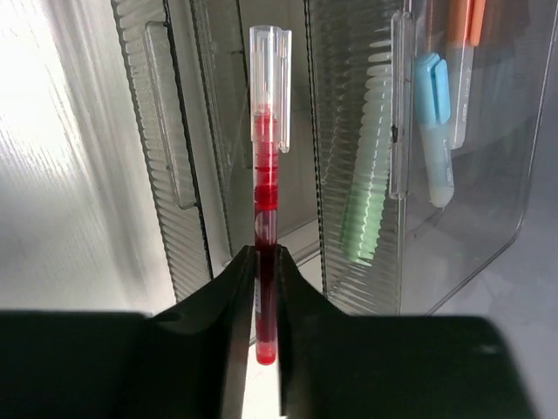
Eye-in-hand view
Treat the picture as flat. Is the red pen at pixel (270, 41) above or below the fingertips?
above
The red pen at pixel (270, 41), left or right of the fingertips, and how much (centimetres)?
right 0.3
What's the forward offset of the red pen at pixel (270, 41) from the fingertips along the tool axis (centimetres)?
4.5
